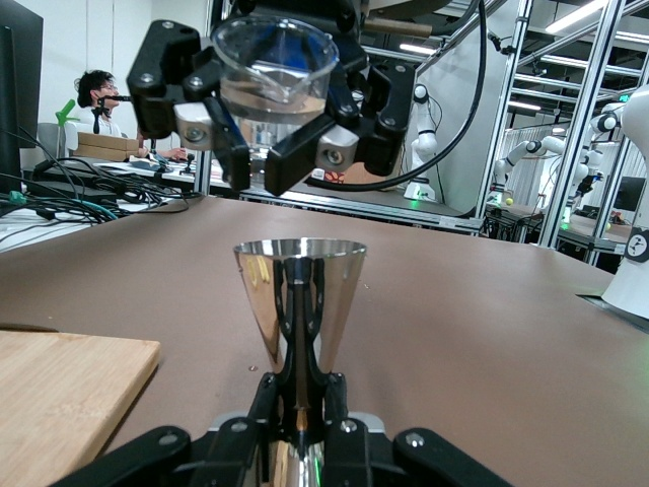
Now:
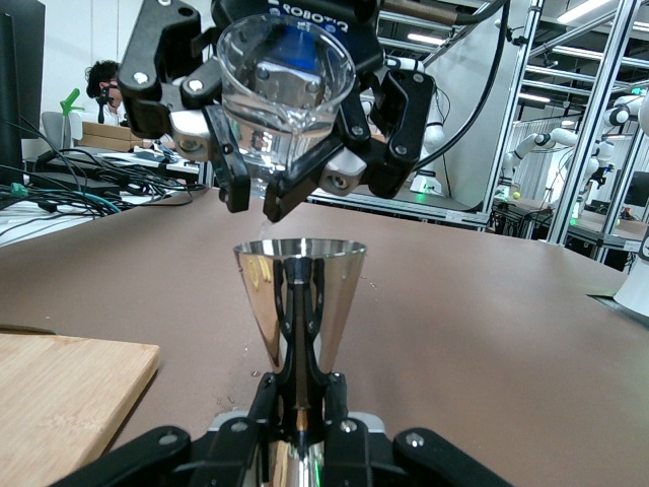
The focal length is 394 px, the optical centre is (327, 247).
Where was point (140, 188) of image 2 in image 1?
[136, 196]
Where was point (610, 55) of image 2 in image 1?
[595, 63]
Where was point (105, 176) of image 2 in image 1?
[102, 184]
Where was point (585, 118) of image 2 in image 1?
[572, 125]
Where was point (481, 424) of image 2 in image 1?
[470, 413]
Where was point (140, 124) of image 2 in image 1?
[147, 122]
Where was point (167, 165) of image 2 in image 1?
[163, 174]
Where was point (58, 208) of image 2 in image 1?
[56, 215]
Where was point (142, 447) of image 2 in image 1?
on the gripper
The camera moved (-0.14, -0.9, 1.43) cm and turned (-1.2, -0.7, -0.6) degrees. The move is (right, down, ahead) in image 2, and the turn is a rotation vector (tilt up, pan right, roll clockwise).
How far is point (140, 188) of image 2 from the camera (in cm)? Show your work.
In image 1: (136, 196)
Lens distortion: small
Corrected for the turn = (136, 196) rotated by (1.2, 0.7, 0.6) degrees = (142, 186)
Parallax in x = 142 - 140 = 2 px, too small to triangulate
Depth ~ 103.7 cm
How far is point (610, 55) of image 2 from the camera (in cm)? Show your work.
In image 1: (595, 63)
Lens distortion: small
Corrected for the turn = (595, 63) rotated by (1.2, 0.7, 0.6) degrees = (607, 54)
Parallax in x = 607 - 610 = -3 px, too small to triangulate
Depth ~ 117.5 cm
